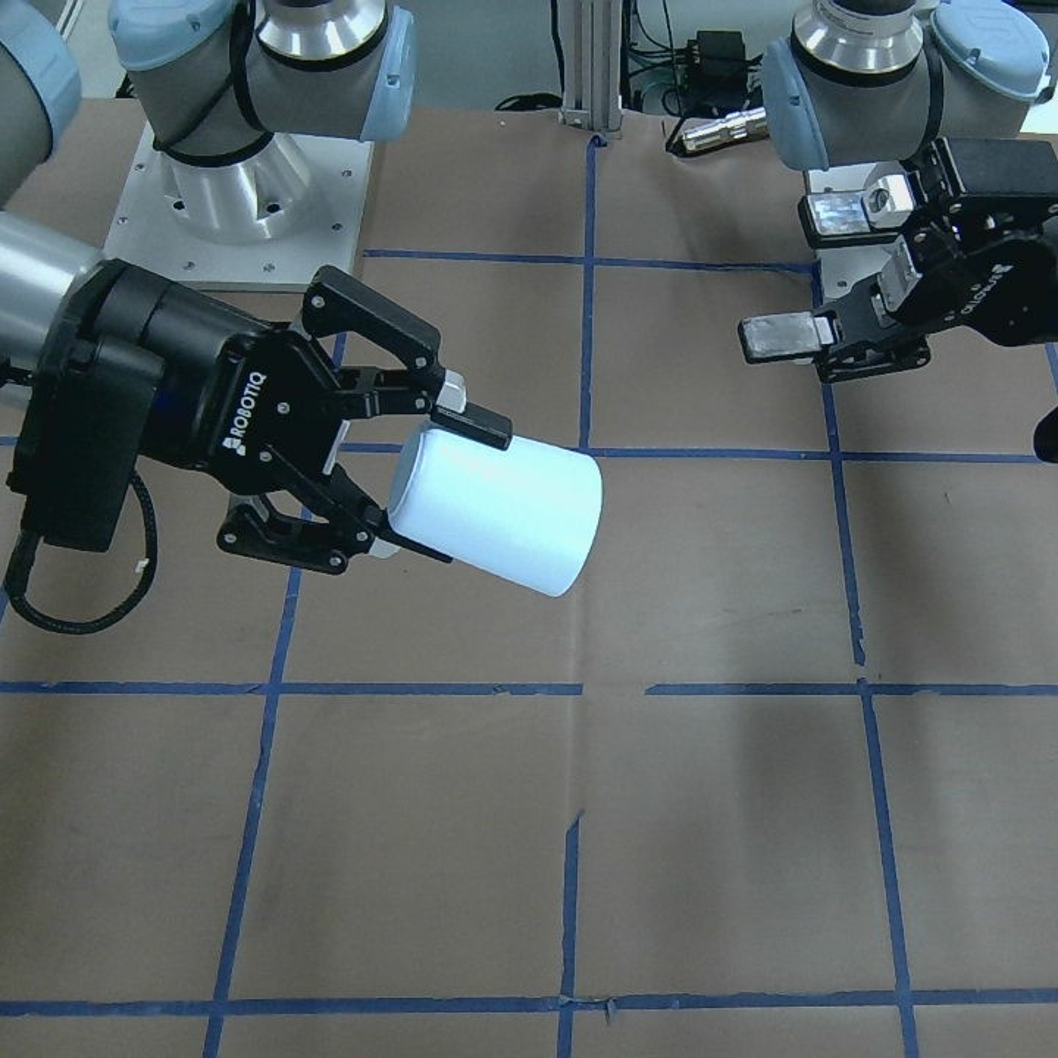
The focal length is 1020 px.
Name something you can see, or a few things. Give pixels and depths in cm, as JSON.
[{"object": "aluminium frame post", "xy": [592, 30], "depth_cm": 109.4}]
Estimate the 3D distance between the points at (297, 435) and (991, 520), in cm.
68.1
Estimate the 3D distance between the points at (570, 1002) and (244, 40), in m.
0.846
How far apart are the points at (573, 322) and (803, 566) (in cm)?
35.0
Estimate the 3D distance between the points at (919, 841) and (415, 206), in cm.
82.3
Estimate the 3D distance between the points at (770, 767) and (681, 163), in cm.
69.3
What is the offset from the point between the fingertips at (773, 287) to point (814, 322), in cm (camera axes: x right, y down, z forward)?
2.6, 0.4, 5.2
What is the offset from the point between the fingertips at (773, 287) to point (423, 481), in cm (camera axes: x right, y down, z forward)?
-15.6, 8.3, 1.8
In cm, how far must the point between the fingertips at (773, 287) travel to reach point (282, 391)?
21.6
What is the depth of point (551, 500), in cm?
48.1
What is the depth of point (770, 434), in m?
0.988
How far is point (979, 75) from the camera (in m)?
0.920
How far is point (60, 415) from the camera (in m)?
0.358
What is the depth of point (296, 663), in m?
0.856
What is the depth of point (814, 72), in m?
0.896
